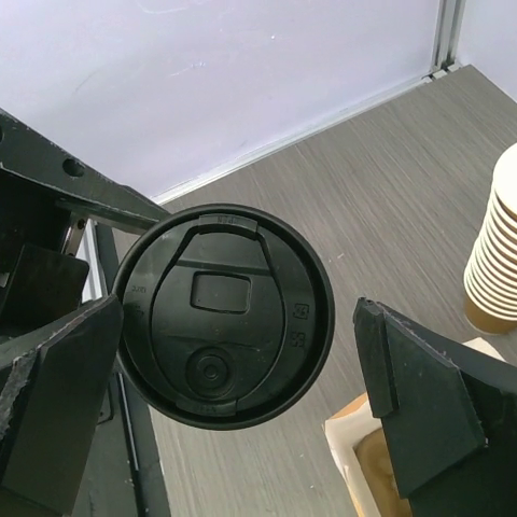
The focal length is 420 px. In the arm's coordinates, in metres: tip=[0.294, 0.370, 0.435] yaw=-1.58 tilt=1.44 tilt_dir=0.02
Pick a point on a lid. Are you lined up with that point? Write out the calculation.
Lid: pixel (223, 290)
Spot straight below the gripper: (239, 312)
Offset right in the picture ≈ -0.005 m
Offset up in the picture ≈ 0.008 m
Picture right, in the arm's axes = (cos(yaw), sin(yaw)) = (cos(-1.58), sin(-1.58)) = (-0.009, -1.000)
Picture up, in the arm's axes = (-sin(yaw), cos(yaw)) = (1.000, -0.009)
Move = offset right × picture right + offset up × picture up = -0.005 × (-0.009, -1.000) + 0.008 × (1.000, -0.009) = (0.008, 0.005) m
Goal = tip + move = (0.294, 0.370) + (0.008, 0.005) = (0.302, 0.375) m
Length of the move = √(0.008² + 0.005²) = 0.009 m
Lined up (within 0.02 m)? 0.009 < 0.02, so yes
